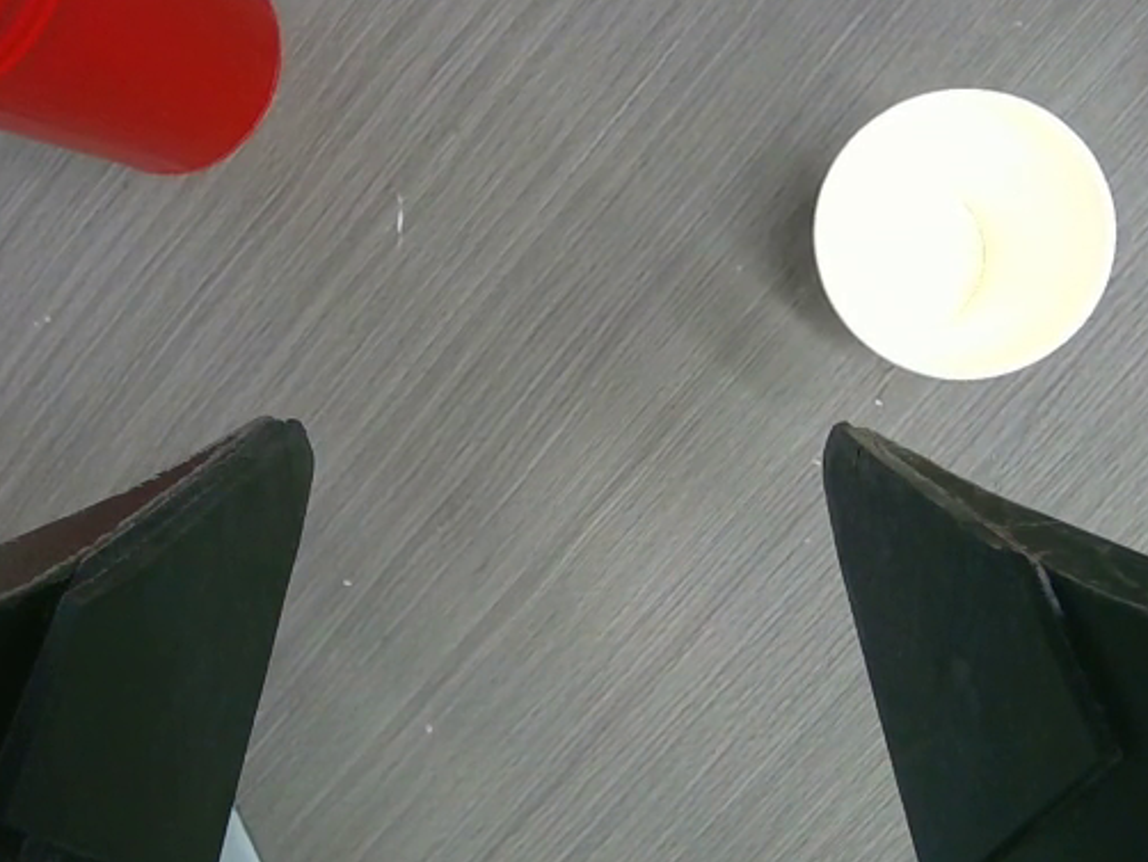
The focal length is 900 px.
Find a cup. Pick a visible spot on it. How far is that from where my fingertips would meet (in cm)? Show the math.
Where the fingertips would meet: at (564, 442), depth: about 14.9 cm
Cup: at (966, 234), depth: about 35.3 cm
Forward = object depth - fingertip depth = 35.3 - 14.9 = 20.4 cm
Right of the fingertips: about 15.3 cm
Down from the fingertips: about -5.7 cm
Total distance = sqrt(forward^2 + right^2 + down^2) = sqrt(20.4^2 + 15.3^2 + (-5.7)^2) = 26.1 cm
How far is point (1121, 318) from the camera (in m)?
0.351
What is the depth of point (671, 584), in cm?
37.6
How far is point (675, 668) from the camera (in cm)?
37.6
